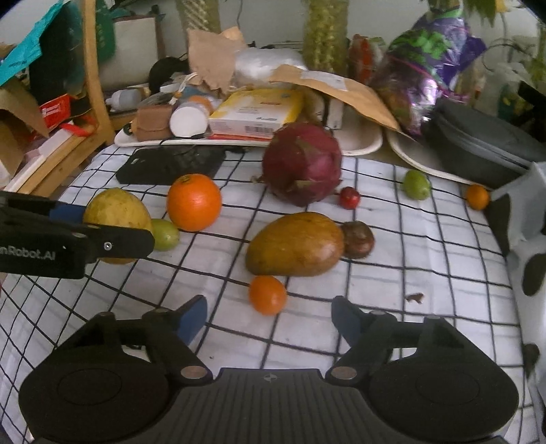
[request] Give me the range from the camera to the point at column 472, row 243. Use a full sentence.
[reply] The scene depth at the point at column 472, row 243 is 197 mm.
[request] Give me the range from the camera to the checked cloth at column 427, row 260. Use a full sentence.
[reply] The scene depth at the checked cloth at column 427, row 260 is 191 mm.
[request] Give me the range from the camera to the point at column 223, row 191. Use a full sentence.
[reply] The scene depth at the point at column 223, row 191 is 266 mm.
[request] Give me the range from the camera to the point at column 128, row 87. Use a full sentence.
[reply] The scene depth at the point at column 128, row 87 is 681 mm.
